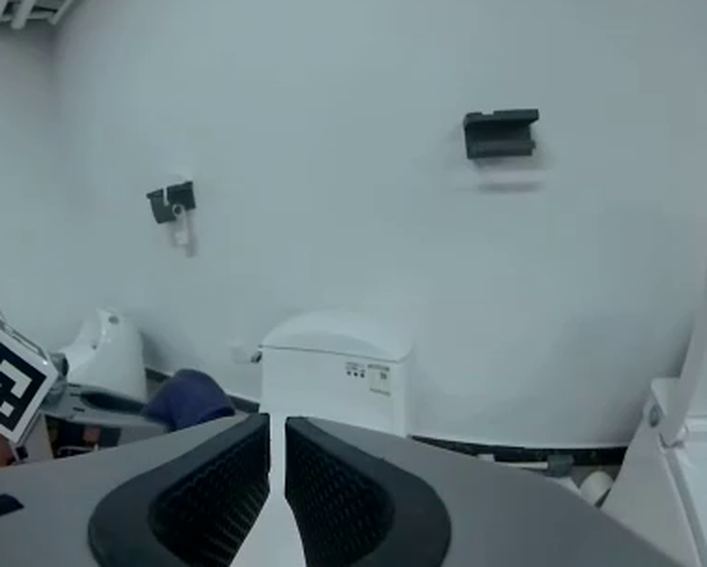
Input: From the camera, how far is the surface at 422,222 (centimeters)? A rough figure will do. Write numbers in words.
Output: Seventy-nine centimetres.
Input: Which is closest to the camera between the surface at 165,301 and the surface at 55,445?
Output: The surface at 55,445.
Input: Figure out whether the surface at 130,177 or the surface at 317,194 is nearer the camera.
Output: The surface at 317,194.
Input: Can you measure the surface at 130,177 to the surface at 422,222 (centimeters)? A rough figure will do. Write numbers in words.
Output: One hundred twenty-eight centimetres.
